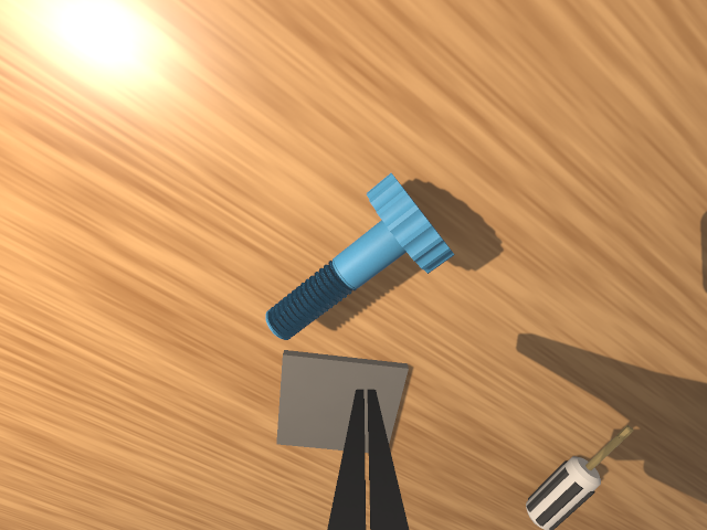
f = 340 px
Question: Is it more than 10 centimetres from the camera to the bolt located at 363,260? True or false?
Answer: True

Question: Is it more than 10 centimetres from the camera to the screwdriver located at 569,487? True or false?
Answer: True

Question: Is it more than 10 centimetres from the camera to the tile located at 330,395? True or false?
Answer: True

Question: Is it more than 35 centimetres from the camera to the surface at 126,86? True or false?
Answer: False

